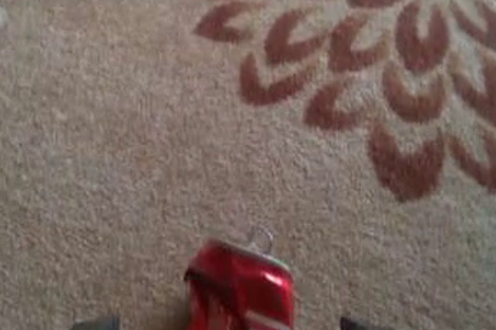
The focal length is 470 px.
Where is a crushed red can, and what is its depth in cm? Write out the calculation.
Position in the image: (239, 310)
Edge pixels: (190, 298), (292, 321)
Size in the image = sqrt((292 - 190)^2 + (321 - 298)^2) = 105 px
Actual size ≈ 5.6 cm
Depth = focal length * actual size / size in the image = 470 * 5.6 / 105 = 25.1 cm
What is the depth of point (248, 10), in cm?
43.7
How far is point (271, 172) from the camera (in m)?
0.337
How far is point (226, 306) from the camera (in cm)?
24.6
